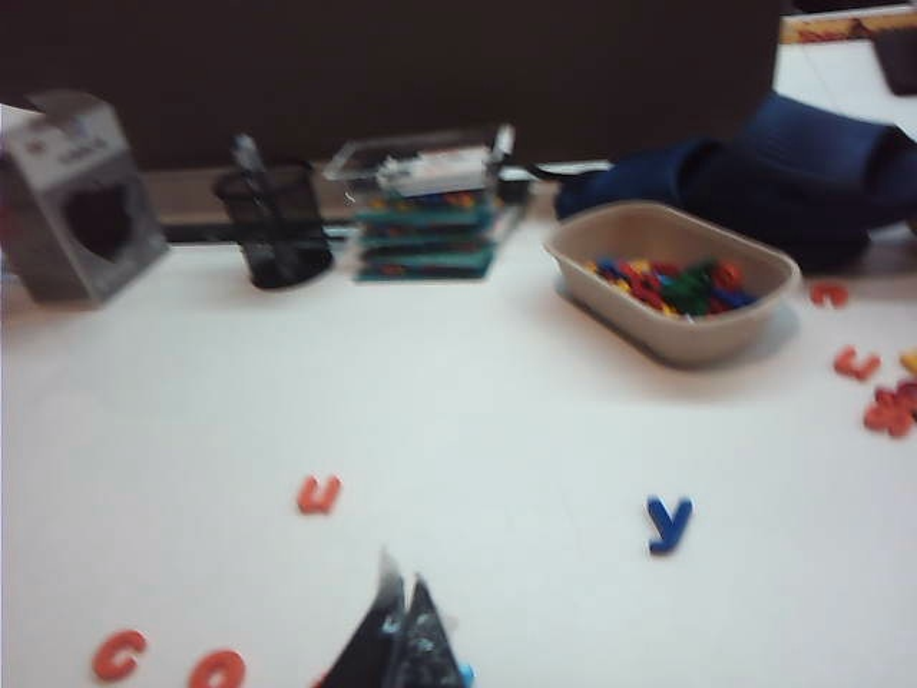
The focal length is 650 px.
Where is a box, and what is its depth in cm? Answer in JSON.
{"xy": [80, 230], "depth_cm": 63.1}
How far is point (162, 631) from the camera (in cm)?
33.0
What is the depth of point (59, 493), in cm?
43.0
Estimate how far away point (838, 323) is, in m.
0.455
